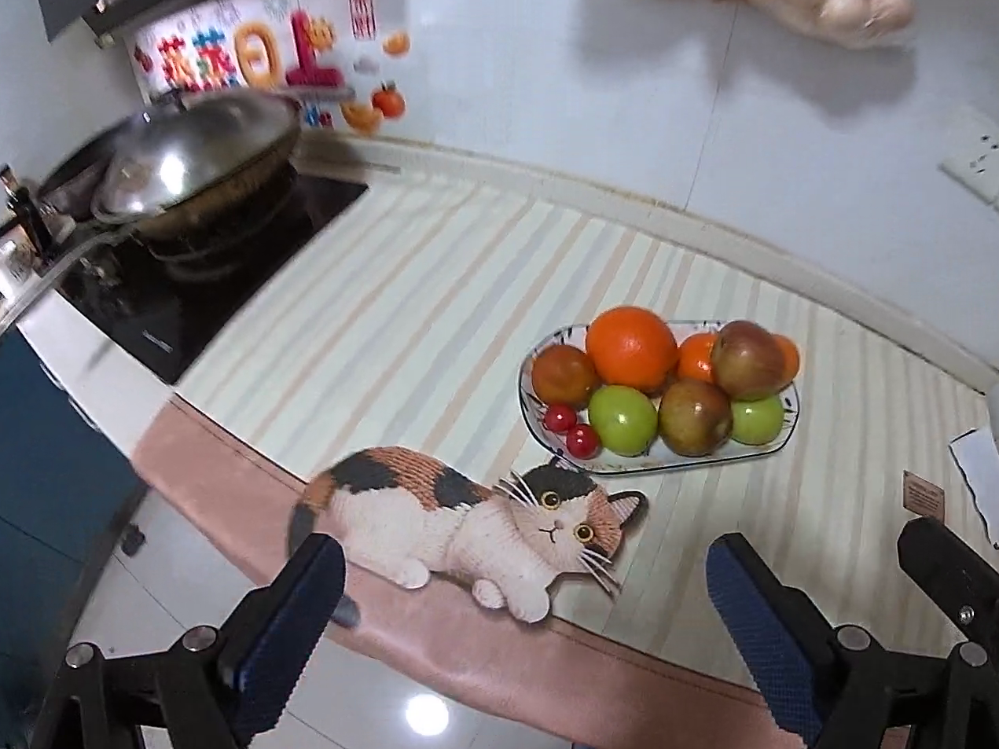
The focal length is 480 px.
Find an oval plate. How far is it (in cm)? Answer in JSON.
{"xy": [657, 457], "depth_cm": 40.0}
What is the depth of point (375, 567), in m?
0.354
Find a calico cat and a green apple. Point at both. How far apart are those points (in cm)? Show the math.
Calico cat: pixel (408, 518), depth: about 38.0 cm
Green apple: pixel (622, 415), depth: about 37.5 cm
Gap across the image: about 19.2 cm
Depth gap = 38.0 - 37.5 = 0.5 cm
Distance = sqrt(gap across the image^2 + depth gap^2) = sqrt(19.2^2 + 0.5^2) = 19.2 cm
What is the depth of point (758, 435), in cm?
38.6
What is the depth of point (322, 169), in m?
0.679
